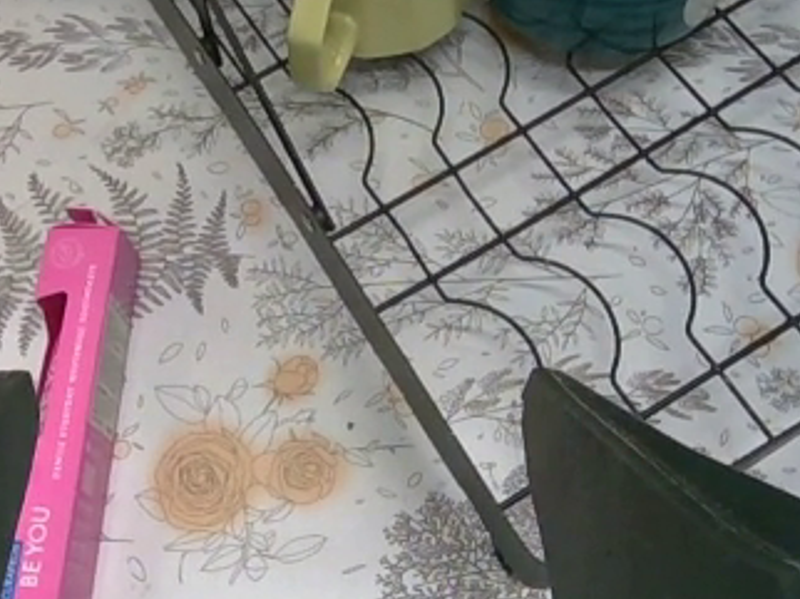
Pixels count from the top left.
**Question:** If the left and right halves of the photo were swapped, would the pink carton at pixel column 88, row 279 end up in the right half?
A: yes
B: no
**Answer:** A

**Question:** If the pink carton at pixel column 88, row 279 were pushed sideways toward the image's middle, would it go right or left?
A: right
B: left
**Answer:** A

